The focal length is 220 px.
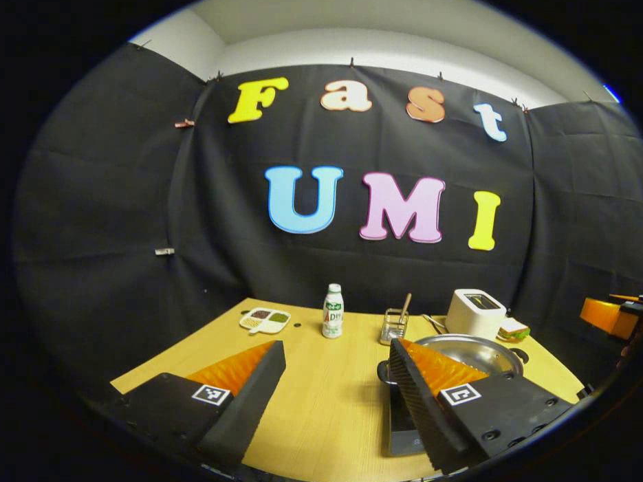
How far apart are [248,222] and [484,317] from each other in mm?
942

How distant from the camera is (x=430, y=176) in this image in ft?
2.573

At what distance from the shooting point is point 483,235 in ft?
2.536

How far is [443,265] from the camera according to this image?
801 millimetres

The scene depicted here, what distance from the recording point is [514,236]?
28.69 inches

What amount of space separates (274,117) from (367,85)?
1.558 feet

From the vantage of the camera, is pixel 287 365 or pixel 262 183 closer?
pixel 287 365

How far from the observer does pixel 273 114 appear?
863 millimetres

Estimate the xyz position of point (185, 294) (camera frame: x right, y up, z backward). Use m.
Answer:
(-0.668, -0.292, -0.899)

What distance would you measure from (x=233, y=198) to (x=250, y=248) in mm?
263

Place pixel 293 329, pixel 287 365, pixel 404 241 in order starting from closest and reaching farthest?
pixel 287 365, pixel 293 329, pixel 404 241

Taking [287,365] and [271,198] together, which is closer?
[287,365]

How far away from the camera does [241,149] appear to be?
899mm

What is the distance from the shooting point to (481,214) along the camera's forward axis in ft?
2.516

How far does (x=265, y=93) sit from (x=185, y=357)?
4.182ft

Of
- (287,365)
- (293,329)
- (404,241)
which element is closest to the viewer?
(287,365)

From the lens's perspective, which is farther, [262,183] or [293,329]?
[262,183]

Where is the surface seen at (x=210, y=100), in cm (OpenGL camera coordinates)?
(-65.2, 90.9, -89.6)

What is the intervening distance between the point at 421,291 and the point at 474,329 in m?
0.361

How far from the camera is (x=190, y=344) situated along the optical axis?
0.510m

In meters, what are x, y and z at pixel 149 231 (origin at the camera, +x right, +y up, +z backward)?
(-0.771, 0.051, -0.763)

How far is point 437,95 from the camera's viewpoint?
71.4 cm

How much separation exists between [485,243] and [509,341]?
1.651 ft
